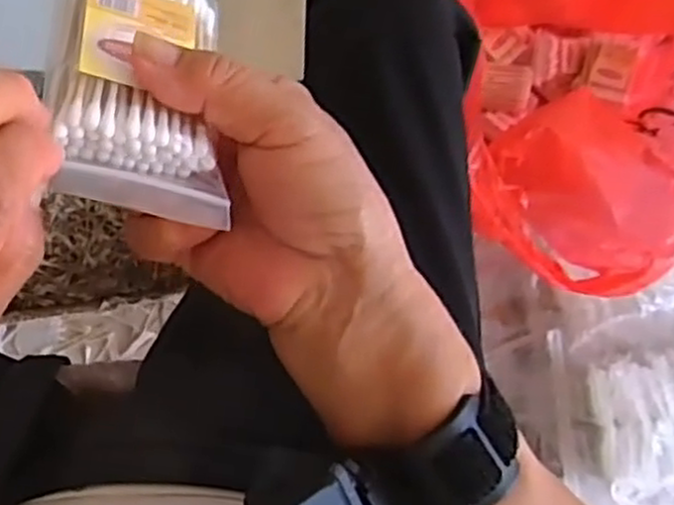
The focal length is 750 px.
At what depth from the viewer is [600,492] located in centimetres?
76.9

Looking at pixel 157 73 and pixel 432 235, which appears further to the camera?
pixel 432 235

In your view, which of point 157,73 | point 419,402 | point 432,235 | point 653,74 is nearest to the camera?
point 157,73

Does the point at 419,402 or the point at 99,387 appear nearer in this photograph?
the point at 419,402

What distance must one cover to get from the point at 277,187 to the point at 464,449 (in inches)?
4.07

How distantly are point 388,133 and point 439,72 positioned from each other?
0.194 feet

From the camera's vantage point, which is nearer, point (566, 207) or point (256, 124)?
point (256, 124)

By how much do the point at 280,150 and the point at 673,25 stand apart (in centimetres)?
83.9

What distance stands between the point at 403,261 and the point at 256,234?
5.0 centimetres

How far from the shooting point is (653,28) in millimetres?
953

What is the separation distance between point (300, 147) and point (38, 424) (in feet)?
0.684

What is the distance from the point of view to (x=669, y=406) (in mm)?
768

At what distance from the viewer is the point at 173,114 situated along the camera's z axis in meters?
0.238

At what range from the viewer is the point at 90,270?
776 mm

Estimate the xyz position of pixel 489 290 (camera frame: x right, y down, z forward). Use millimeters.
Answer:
(154, 40, 836)

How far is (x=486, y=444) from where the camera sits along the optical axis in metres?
0.259

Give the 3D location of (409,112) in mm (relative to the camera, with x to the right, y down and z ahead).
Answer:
(37, -77, 423)

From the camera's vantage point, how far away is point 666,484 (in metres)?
0.781

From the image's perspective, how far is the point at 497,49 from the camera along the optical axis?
36.13 inches

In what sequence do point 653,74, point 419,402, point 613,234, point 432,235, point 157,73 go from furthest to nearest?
point 653,74, point 613,234, point 432,235, point 419,402, point 157,73

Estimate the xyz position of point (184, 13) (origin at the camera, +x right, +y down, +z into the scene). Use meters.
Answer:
(-0.054, -0.085, 0.258)

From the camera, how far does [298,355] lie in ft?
0.853
